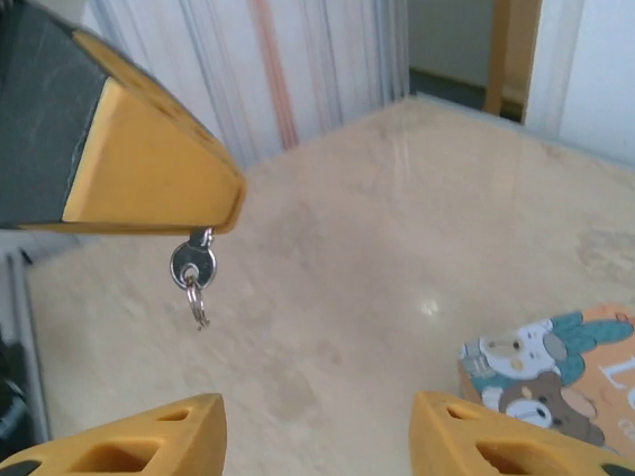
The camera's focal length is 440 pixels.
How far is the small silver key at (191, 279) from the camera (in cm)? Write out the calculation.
Actual span ~ 1.1 cm
Opposite edges: (173, 279), (211, 279)
Span in the image = 211 - 173 = 38 px
Depth = focal length * actual span / span in the image = 440 * 1.1 / 38 = 12.7 cm
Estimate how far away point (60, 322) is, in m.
0.522
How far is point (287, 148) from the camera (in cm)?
83.2
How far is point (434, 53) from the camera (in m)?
2.719
